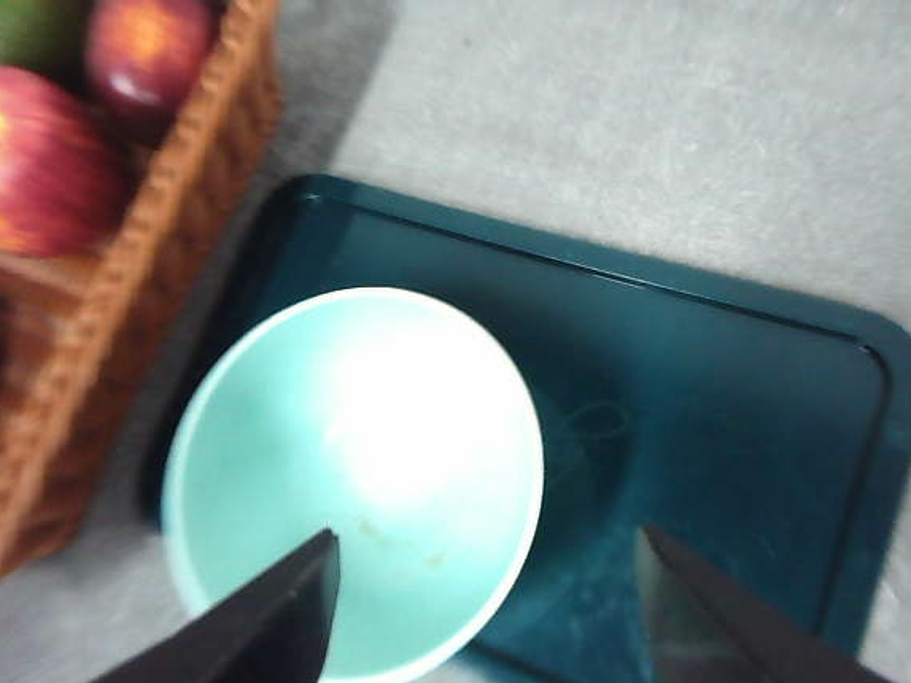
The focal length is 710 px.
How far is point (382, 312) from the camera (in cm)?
23.7
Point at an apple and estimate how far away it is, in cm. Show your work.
Pixel: (46, 178)
Edge pixels: (45, 80), (48, 255)
Apparent span = sqrt((48 - 45)^2 + (255 - 80)^2) = 175 px
Real span: about 6.8 cm
Distance = focal length * real span / apparent span = 710 * 6.8 / 175 = 27.6 cm
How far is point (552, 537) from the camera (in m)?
0.255
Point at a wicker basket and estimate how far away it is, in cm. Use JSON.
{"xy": [35, 472], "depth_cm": 24.3}
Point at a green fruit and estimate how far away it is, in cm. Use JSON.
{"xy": [35, 35], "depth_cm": 29.4}
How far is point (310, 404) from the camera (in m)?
0.262
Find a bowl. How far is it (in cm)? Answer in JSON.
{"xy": [368, 413], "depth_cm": 26.9}
